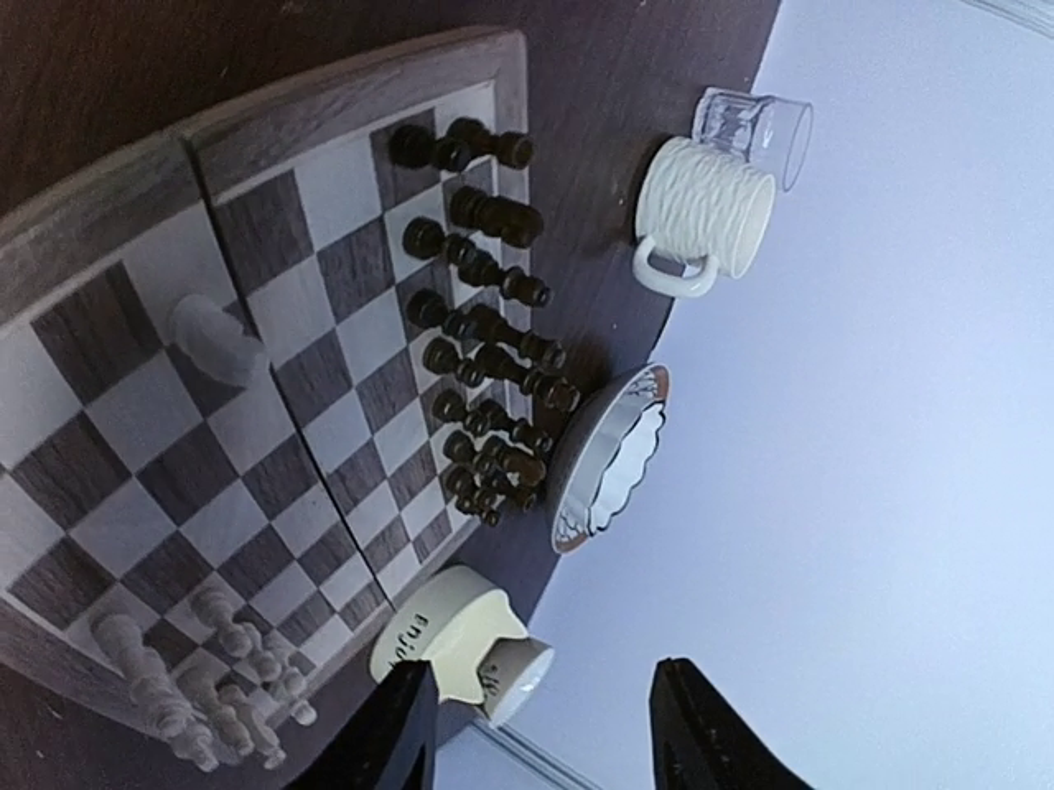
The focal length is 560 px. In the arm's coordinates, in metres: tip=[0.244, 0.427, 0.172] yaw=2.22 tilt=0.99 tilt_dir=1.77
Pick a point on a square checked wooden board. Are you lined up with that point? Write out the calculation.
Square checked wooden board: pixel (155, 481)
Spot straight below the gripper: (187, 397)
Error right in the picture: about -0.025 m
Error up in the picture: about -0.019 m
Picture right, in the arm's axes = (cos(yaw), sin(yaw)) = (cos(2.22), sin(2.22)) = (-0.605, 0.797)
Picture up, in the arm's axes = (-sin(yaw), cos(yaw)) = (-0.797, -0.605)
Move = error right * picture right + error up * picture up = -0.025 * (-0.605, 0.797) + (-0.019) * (-0.797, -0.605) = (0.030, -0.008) m
Goal = tip + move = (0.244, 0.427) + (0.030, -0.008) = (0.274, 0.419) m
Length of the move = sqrt(0.030^2 + (-0.008)^2) = 0.031 m
Lined up (within 0.02 m)? 0.031 >= 0.02, so no
